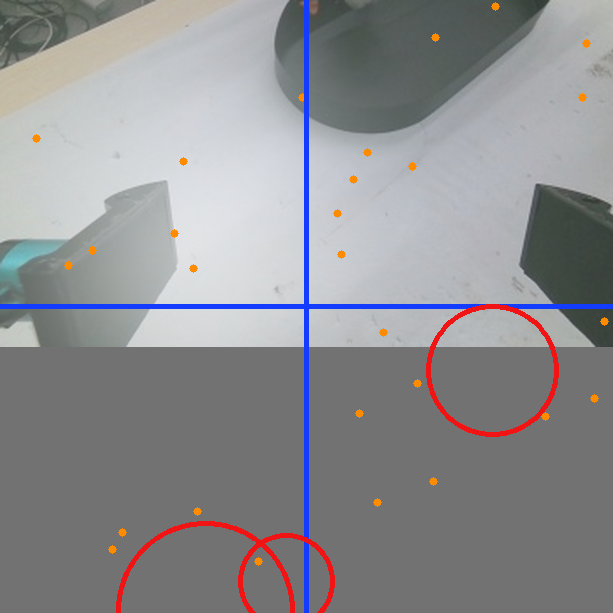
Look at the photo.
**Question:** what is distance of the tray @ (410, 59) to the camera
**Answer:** 320 mm.

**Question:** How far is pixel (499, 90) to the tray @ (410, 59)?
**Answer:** 79 mm.

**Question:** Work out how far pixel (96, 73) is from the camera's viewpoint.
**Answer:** 311 mm.

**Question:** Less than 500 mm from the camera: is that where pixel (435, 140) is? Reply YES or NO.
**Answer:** YES.

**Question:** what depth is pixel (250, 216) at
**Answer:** 244 mm.

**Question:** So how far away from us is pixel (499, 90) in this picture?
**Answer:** 305 mm.

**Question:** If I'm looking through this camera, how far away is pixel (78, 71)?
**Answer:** 337 mm.

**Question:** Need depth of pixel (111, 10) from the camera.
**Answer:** 1359 mm.

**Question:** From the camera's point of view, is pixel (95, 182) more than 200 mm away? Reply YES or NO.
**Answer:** YES.

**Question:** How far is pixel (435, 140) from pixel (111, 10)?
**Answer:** 1473 mm.

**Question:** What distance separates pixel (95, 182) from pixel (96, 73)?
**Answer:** 110 mm.

